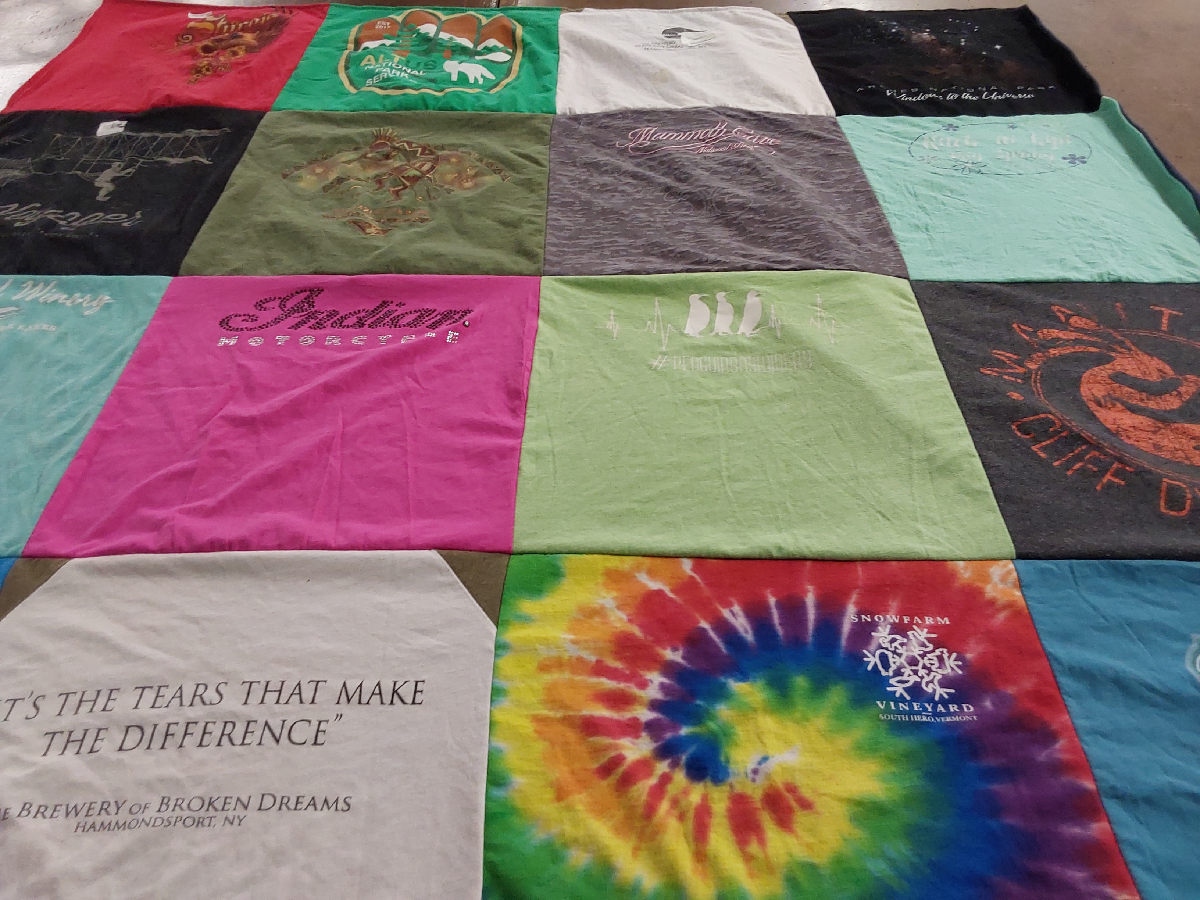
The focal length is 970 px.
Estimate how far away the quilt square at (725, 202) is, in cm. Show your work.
Edges: (547, 193), (875, 195)
Real size ~ 39.8 cm
Size in the image = sqrt((875 - 547)**2 + (195 - 193)**2) = 328 px
Distance = focal length * real size / size in the image = 970 * 39.8 / 328 = 117.7 cm
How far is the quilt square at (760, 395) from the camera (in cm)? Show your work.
Edges: (511, 544), (1013, 544)
Real size ~ 46.2 cm
Size in the image = 1013 - 511 = 502 px
Distance = focal length * real size / size in the image = 970 * 46.2 / 502 = 89.3 cm
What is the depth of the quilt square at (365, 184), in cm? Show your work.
Edges: (214, 205), (547, 205)
Real size ~ 40.3 cm
Size in the image = 547 - 214 = 333 px
Distance = focal length * real size / size in the image = 970 * 40.3 / 333 = 117.4 cm
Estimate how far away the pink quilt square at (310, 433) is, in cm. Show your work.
Edges: (32, 529), (514, 523)
Real size ~ 44.4 cm
Size in the image = sqrt((514 - 32)**2 + (529 - 523)**2) = 482 px
Distance = focal length * real size / size in the image = 970 * 44.4 / 482 = 89.4 cm
